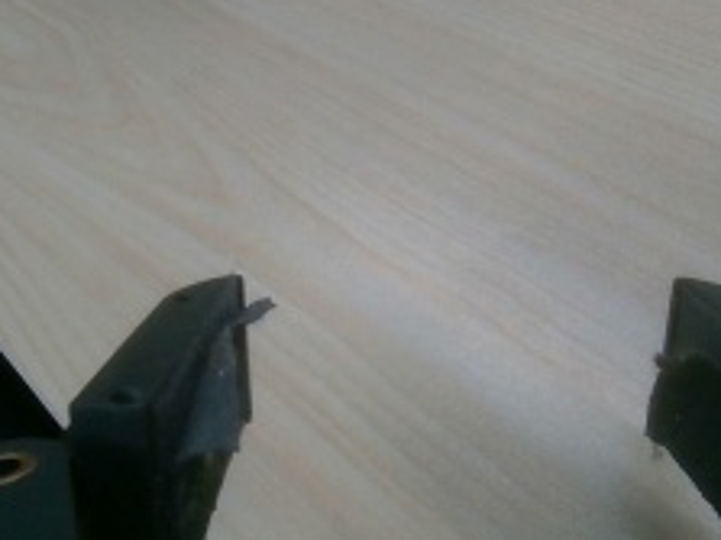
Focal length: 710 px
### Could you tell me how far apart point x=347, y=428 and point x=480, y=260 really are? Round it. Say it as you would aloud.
Four centimetres

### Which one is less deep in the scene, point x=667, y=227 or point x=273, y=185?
Point x=667, y=227

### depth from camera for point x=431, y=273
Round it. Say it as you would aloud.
Fifteen centimetres

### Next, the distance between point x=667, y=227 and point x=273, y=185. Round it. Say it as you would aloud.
Nine centimetres

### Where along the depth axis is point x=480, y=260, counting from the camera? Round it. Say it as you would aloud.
Fifteen centimetres

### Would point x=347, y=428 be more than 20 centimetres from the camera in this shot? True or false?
False

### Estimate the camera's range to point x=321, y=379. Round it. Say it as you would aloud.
Fourteen centimetres

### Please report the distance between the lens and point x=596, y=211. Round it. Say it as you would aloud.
Fourteen centimetres

